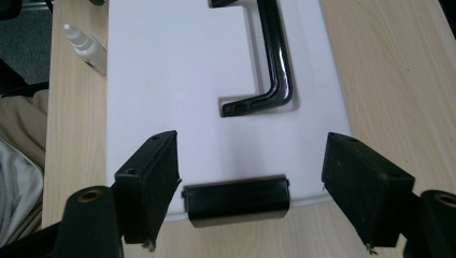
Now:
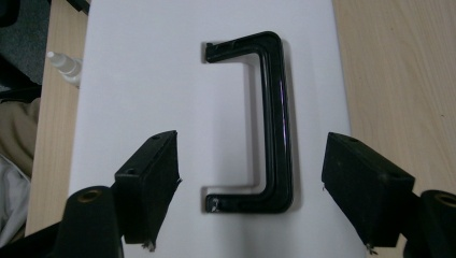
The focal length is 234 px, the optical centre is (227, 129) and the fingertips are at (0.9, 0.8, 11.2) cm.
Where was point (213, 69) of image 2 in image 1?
[219, 12]
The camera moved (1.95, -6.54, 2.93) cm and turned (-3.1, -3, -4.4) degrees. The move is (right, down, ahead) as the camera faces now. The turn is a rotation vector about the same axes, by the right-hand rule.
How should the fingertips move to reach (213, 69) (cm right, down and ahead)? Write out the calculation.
In image 1: (219, 12)
Lens distortion: small
Without the rotation = (219, 12) rotated by (3.1, 3, 4.4) degrees = (241, -4)
Shift in y = -4 - 69 = -73 px
Pixels from centre = -4 - 129 = -133 px
Depth = (focal length × move down - pixels from centre × move ahead) / shift = (234 × (-6.54) - (-133) × 2.93) / (-73) = (-1530.36 - (-389.69)) / (-73) = -1140.67 / (-73) = 15.6 cm
Right of the camera = (x - centre x) × depth / focal length = (213 - 227) × 15.6 / 234 = -0.9 cm
Down from the camera = (y - centre y) × depth / focal length = (69 - 129) × 15.6 / 234 = -4.0 cm
From the fingertips = (right, down, depth) - fingertips = (-0.9, -4.0, 15.6) - (0.9, 0.8, 11.2) = (-1.8, -4.8, 4.4) cm
Would closing now pinch that exact spot? no
